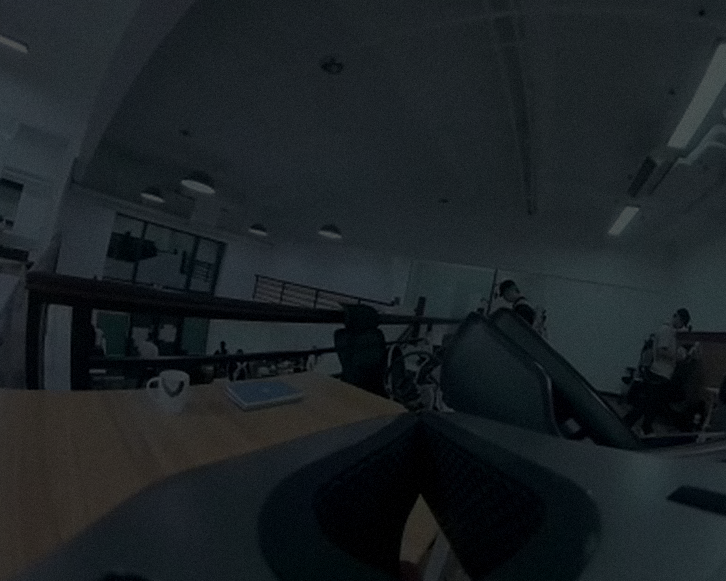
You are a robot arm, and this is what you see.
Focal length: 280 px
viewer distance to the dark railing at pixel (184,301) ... 3 ft
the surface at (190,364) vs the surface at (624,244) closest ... The surface at (190,364)
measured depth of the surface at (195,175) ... 11 ft
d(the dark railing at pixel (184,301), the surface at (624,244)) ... 21 ft
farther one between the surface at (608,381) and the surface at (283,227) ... The surface at (283,227)
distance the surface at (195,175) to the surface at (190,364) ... 11 ft
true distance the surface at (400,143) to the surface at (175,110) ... 10 ft
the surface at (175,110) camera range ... 10 ft
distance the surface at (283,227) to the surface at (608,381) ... 25 ft
